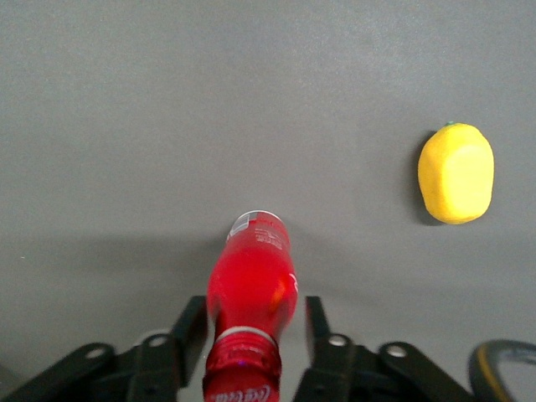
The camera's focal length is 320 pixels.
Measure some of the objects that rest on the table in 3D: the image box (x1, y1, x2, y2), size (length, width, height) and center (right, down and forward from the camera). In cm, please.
1. yellow lemon: [418, 123, 494, 224]; [7.8, 4.8, 3.9]; [15.0, -2.3, 26.2] cm

